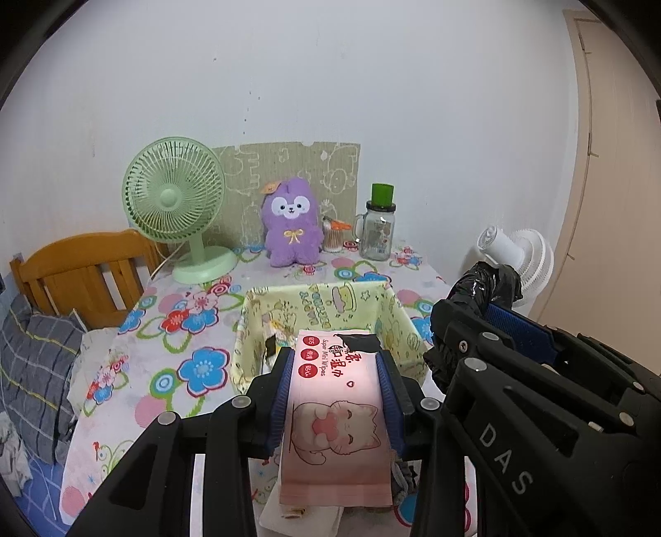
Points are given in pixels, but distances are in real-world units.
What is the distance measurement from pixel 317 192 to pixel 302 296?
1.329 feet

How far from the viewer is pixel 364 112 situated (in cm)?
54.0

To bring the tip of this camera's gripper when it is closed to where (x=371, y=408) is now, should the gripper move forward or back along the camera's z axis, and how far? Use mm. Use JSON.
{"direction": "back", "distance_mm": 36}

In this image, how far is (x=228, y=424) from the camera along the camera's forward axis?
0.064 meters

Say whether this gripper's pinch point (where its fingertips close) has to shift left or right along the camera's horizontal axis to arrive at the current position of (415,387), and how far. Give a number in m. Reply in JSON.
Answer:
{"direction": "right", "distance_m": 0.031}

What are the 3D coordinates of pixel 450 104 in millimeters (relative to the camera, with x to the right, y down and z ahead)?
(349, -545, 544)

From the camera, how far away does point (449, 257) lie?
2.745 feet

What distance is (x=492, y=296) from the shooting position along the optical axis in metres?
0.126

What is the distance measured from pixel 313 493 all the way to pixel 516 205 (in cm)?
108.2

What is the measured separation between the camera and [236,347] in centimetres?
23.6

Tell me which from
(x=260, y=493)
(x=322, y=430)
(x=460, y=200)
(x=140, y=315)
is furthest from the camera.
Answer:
(x=460, y=200)

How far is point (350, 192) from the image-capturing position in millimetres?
656

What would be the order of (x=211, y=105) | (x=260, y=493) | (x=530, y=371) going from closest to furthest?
(x=530, y=371) → (x=260, y=493) → (x=211, y=105)

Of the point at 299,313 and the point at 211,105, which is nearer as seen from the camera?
the point at 299,313

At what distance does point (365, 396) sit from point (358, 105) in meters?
0.672

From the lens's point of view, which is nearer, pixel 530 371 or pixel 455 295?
pixel 530 371

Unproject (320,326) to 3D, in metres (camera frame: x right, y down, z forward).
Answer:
(-0.017, 0.053, 0.360)

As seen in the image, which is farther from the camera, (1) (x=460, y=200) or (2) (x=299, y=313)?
(1) (x=460, y=200)

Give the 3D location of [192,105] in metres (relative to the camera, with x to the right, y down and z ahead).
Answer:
(-0.350, -0.456, 0.437)

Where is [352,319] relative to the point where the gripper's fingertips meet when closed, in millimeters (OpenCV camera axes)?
(29, 9, 233)

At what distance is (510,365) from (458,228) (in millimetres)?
841

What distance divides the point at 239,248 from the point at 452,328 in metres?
0.655

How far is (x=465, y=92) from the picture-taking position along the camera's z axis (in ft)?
1.713

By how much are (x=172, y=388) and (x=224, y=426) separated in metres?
0.307

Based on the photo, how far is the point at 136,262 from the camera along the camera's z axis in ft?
1.995

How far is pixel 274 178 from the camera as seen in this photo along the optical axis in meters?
0.599

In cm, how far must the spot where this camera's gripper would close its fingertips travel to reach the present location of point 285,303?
21.5
